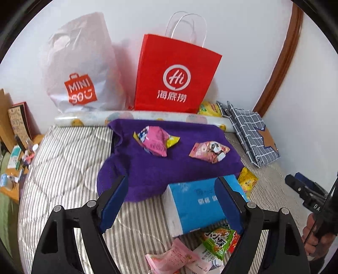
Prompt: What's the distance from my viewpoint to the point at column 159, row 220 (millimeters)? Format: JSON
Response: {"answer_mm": 208}

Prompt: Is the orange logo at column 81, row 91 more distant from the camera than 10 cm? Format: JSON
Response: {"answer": true}

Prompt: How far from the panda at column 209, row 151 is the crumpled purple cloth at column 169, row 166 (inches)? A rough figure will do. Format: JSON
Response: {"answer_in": 4}

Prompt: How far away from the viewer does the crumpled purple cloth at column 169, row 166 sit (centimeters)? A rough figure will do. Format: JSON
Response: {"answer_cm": 30}

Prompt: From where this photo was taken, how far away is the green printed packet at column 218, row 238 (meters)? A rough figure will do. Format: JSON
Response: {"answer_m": 0.16}

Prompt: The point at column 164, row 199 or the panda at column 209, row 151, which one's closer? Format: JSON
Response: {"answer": "point at column 164, row 199"}

